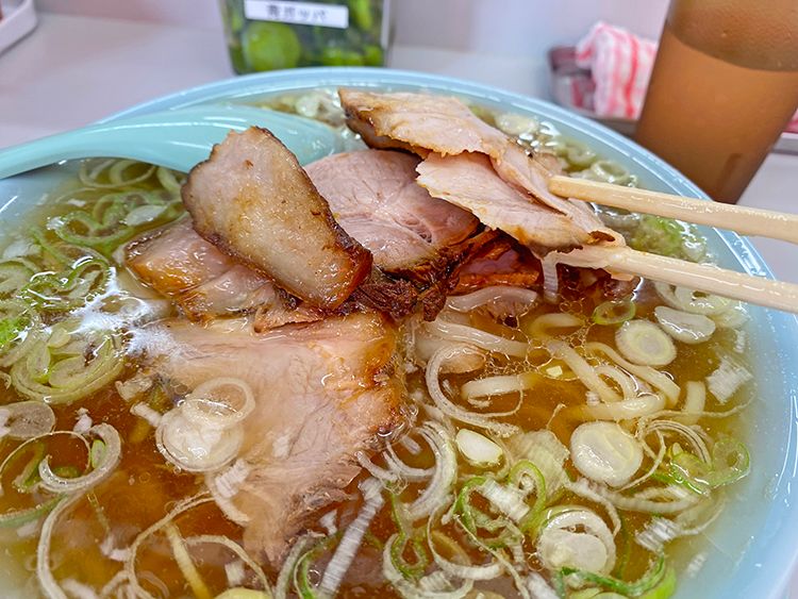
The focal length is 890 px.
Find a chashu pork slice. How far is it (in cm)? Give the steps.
Pixel: (466, 136)
Opposite edges: (341, 89), (621, 238)
Apparent size = √((621 − 341)² + (238 − 89)²) = 317 px
True size ≈ 8.0 cm
Depth = focal length × true size ÷ apparent size = 890 × 8.0 ÷ 317 = 22.5 cm
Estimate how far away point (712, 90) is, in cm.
26.3
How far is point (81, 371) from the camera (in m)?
0.197
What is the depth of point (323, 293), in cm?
19.8
